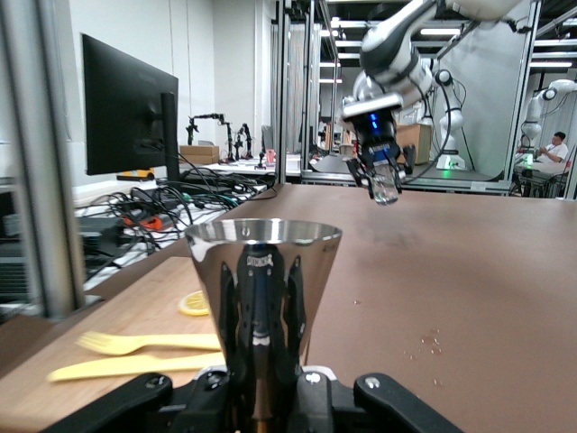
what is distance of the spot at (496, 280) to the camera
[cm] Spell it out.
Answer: Fifty-five centimetres
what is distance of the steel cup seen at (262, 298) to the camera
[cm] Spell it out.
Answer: Ten centimetres
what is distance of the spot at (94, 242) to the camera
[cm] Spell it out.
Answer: Fifty-five centimetres
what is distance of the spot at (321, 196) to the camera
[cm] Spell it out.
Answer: One hundred twenty-nine centimetres
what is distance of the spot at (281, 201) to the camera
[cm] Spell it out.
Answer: One hundred fourteen centimetres
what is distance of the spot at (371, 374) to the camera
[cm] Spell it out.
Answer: Twelve centimetres
